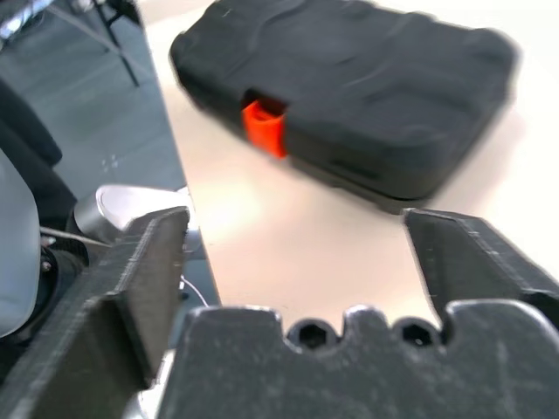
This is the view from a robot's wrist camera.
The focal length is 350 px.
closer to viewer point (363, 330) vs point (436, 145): Point (363, 330).
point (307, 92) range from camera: 22.9 centimetres.
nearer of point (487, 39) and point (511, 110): Point (487, 39).
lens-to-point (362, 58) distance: 23.7 centimetres.
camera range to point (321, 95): 22.5 centimetres.
